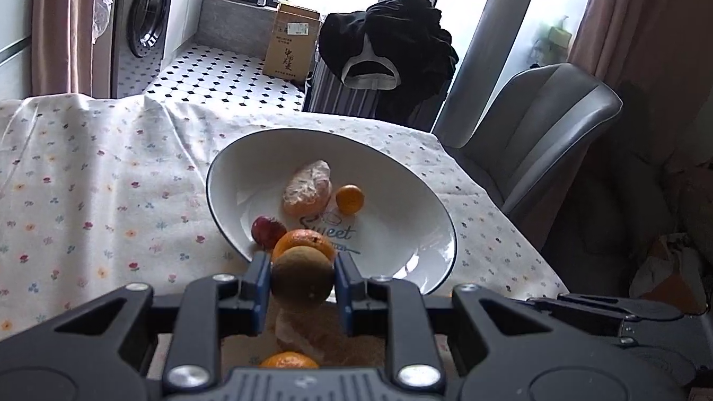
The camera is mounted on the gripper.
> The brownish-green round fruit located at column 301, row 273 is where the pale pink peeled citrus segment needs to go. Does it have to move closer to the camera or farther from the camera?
closer
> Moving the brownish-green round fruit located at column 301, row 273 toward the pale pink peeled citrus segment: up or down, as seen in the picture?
up
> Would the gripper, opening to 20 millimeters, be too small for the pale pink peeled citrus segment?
Yes.
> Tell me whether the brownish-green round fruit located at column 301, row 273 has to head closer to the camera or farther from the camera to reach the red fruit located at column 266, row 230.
farther
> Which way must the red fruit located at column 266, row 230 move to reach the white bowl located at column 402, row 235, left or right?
right
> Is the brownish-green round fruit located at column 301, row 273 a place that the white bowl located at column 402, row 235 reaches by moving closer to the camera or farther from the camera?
closer
